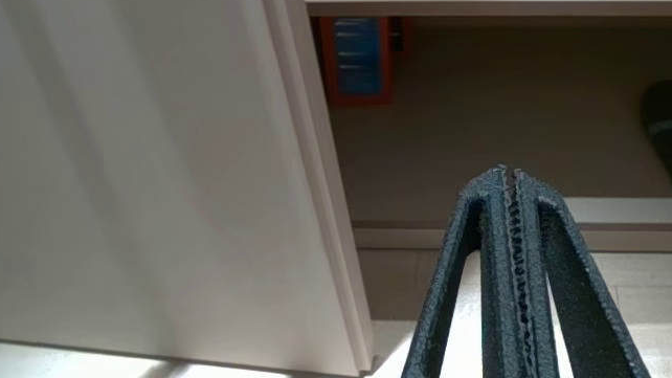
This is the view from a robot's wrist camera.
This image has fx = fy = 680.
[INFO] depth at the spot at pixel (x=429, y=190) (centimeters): 104.4
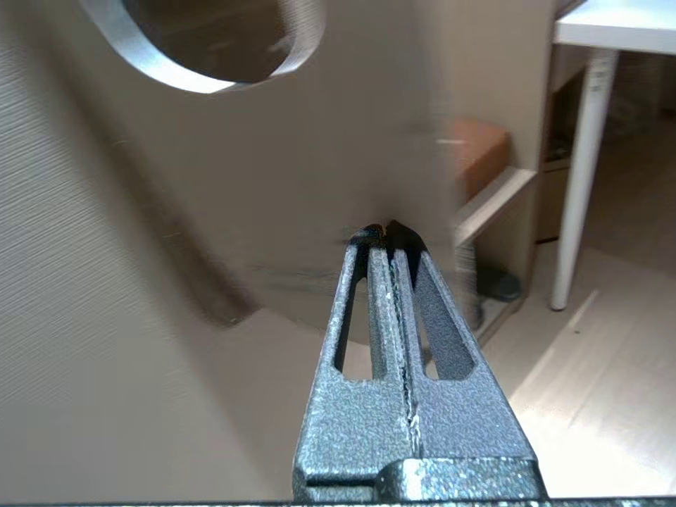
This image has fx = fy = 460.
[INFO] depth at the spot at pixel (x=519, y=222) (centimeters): 104.3
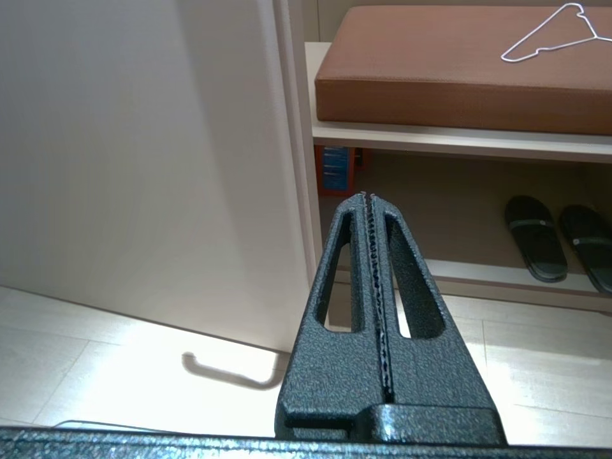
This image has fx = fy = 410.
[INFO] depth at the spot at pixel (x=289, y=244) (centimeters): 66.8
